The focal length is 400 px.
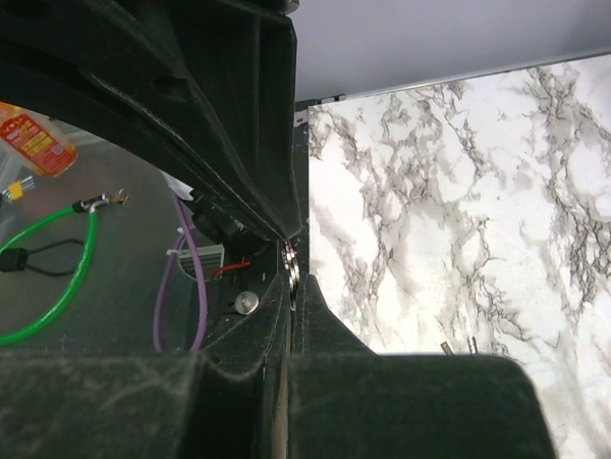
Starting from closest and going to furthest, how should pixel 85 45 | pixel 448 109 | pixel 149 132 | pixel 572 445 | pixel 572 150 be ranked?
pixel 85 45
pixel 149 132
pixel 572 445
pixel 572 150
pixel 448 109

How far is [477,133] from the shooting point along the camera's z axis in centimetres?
54.3

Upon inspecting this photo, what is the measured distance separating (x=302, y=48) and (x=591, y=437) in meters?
0.60

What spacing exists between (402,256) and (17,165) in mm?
721

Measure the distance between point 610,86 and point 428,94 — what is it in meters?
0.24

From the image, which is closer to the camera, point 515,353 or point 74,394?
point 74,394

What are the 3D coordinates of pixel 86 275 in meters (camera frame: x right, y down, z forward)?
(-0.312, 0.066, 0.572)

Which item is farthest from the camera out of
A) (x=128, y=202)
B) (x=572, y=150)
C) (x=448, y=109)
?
(x=128, y=202)

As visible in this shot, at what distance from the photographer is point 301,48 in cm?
62.0

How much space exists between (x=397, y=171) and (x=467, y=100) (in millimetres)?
161

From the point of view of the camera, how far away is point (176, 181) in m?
0.39

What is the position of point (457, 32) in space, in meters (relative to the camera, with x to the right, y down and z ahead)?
(0.228, -0.295, 0.589)

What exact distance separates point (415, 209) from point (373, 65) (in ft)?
0.90

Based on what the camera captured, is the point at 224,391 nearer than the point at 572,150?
Yes

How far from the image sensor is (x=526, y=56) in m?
0.62

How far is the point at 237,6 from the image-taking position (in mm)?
114

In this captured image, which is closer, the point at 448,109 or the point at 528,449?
the point at 528,449

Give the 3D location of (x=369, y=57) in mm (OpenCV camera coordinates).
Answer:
(100, -270, 626)

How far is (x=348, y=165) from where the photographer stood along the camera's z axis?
0.57 meters

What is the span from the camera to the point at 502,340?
403 millimetres

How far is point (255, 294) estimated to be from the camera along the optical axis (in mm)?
491

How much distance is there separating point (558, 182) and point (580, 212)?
0.05 meters

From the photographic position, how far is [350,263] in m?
0.49
